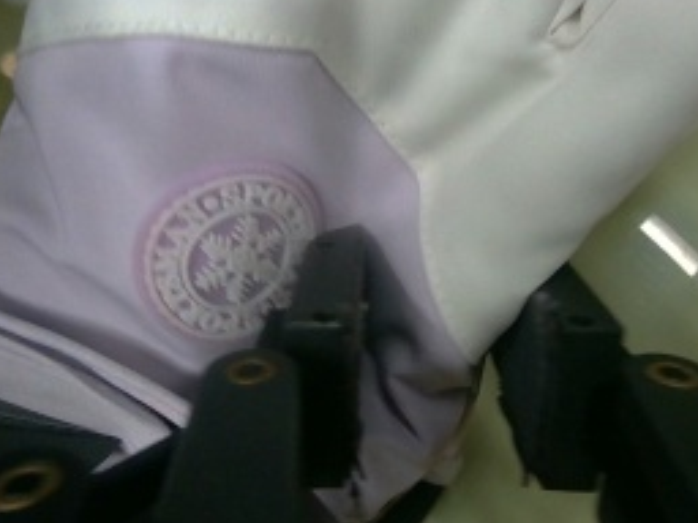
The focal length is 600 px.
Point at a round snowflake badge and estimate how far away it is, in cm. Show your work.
Pixel: (233, 227)
Opposite edges: (190, 330), (254, 173)
Apparent size = sqrt((254 - 190)^2 + (330 - 173)^2) = 170 px
Real size ≈ 2.6 cm
Distance = focal length * real size / apparent size = 600 * 2.6 / 170 = 9.2 cm
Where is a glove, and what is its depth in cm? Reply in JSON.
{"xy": [429, 83], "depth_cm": 8.4}
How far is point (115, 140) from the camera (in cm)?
7.8
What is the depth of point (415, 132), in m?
0.087
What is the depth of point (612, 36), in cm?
7.2
